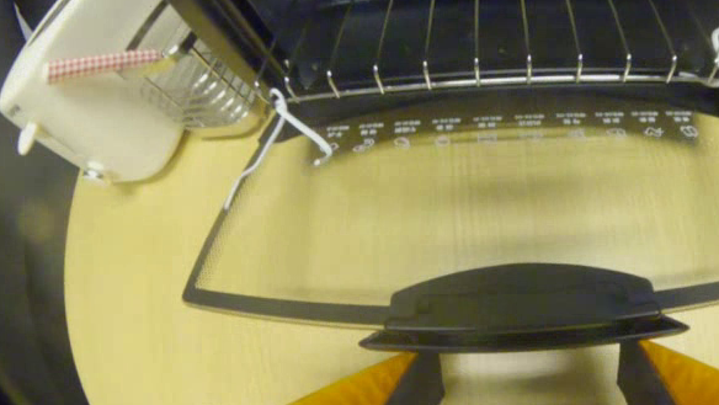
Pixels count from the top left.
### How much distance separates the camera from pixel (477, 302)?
Pixel (477, 302) lies at roughly 0.121m from the camera.

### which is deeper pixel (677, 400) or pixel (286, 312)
Out of pixel (677, 400) and pixel (286, 312), the one further from the camera is pixel (286, 312).

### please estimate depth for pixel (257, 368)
The photo places pixel (257, 368) at a depth of 0.224m.

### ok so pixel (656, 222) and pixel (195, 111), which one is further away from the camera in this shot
Depth comparison of pixel (656, 222) and pixel (195, 111): the farther is pixel (195, 111).

